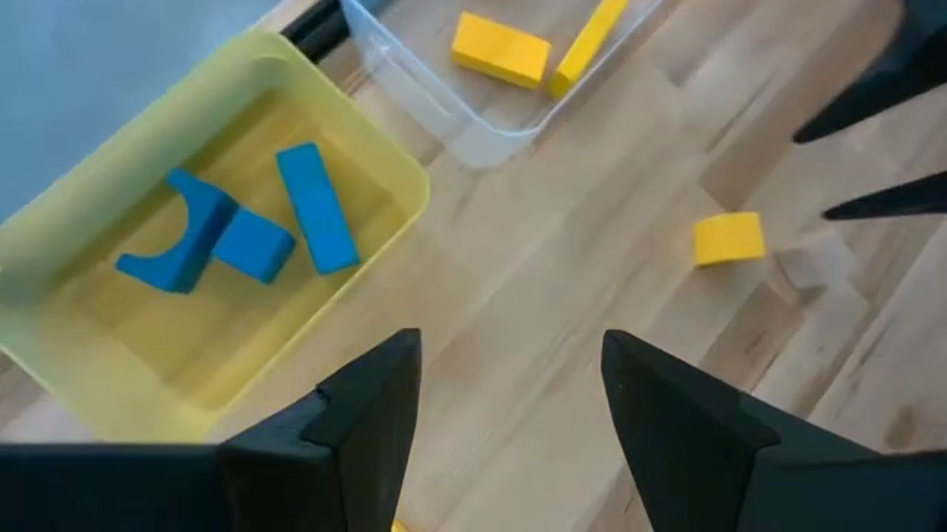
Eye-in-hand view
### Where should a text box go to avoid covering the blue block at (314, 200), left or right?
right

### To slip past the yellow bin at (145, 355) without contact, should the gripper travel along the left or right part of the frame?
right

### To nest the small yellow wooden cube at (728, 234) onto the blue block at (314, 200), which horizontal direction must the small yellow wooden cube at (728, 234) move as the camera sees it: left or right?
left

### Which answer, left or right, is the mistaken side of the gripper where the small yellow wooden cube at (728, 234) sits in the camera view?
left

